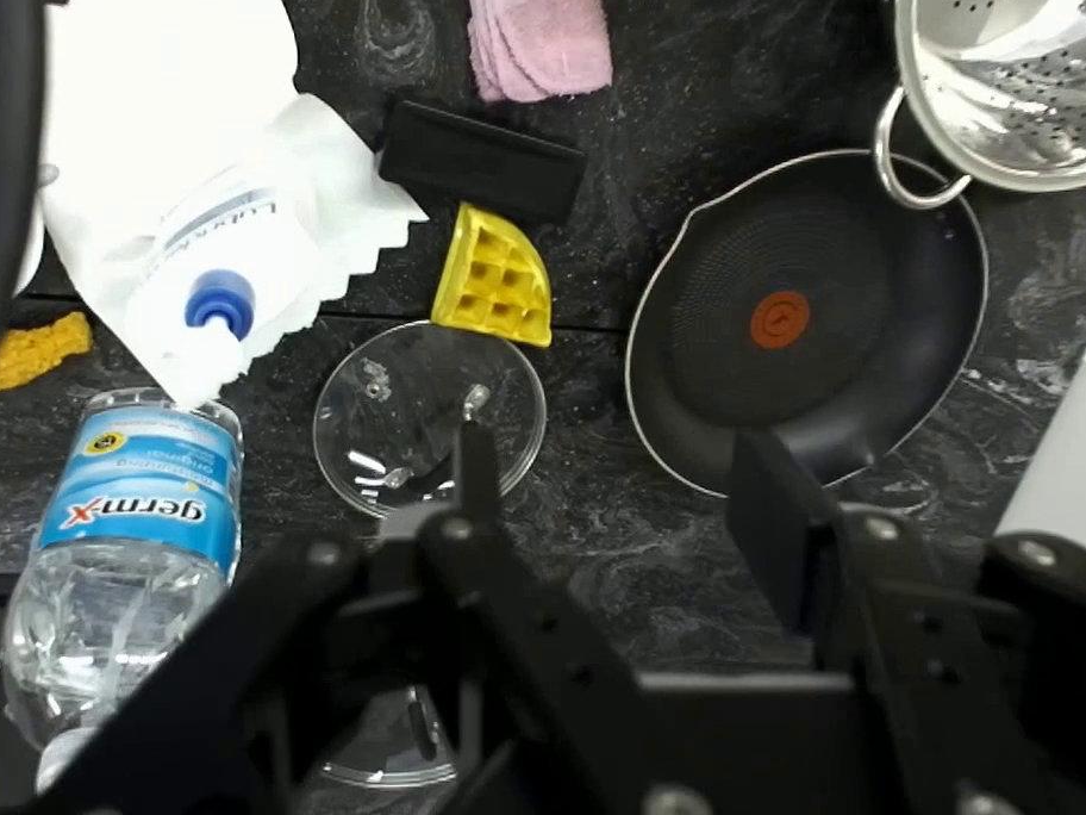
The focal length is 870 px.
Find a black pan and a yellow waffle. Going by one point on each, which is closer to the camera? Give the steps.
Black pan: pixel (755, 266), depth ≈ 62.4 cm
Yellow waffle: pixel (494, 277), depth ≈ 56.1 cm
Comparison: 56.1 < 62.4
Closer: yellow waffle
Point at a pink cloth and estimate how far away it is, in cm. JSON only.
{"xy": [536, 22], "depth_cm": 50.0}
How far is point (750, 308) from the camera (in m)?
0.641
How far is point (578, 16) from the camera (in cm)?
50.5
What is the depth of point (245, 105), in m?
0.513
